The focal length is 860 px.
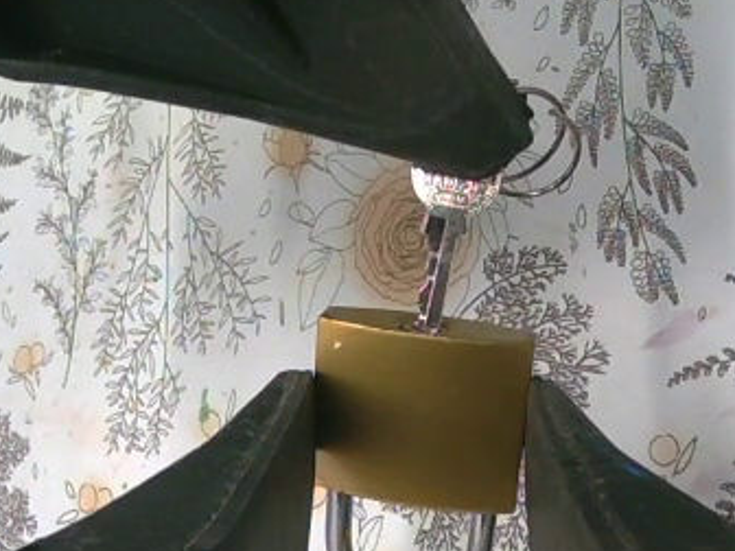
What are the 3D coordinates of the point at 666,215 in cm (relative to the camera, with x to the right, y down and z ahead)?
(7.3, -1.5, 20.6)

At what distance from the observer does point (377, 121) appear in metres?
0.134

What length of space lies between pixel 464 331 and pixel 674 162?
94 millimetres

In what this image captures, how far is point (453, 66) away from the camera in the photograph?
0.128 m

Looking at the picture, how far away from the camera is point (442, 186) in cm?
14.4

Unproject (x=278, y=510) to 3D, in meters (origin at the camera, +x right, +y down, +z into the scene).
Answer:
(-0.011, 0.030, 0.108)

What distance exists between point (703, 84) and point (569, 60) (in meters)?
0.036

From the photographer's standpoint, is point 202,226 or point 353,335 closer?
point 353,335

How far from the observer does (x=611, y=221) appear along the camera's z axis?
0.213 meters

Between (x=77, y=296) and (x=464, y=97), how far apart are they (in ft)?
0.720

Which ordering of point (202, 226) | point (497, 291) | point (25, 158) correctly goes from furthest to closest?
point (25, 158) → point (202, 226) → point (497, 291)

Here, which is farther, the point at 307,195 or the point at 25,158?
the point at 25,158

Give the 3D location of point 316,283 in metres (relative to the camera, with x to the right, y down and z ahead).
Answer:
(-0.015, 0.002, 0.258)

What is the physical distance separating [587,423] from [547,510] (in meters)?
0.014

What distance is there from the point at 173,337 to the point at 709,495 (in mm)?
172

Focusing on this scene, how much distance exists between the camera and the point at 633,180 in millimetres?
212

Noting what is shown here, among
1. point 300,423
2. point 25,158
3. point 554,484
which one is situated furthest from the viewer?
point 25,158

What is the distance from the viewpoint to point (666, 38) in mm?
213

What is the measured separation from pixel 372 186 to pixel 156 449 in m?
0.111

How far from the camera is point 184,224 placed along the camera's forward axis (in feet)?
0.951

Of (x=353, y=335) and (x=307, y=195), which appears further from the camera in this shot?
(x=307, y=195)

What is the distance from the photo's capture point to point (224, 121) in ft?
0.945

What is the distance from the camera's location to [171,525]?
0.276 ft
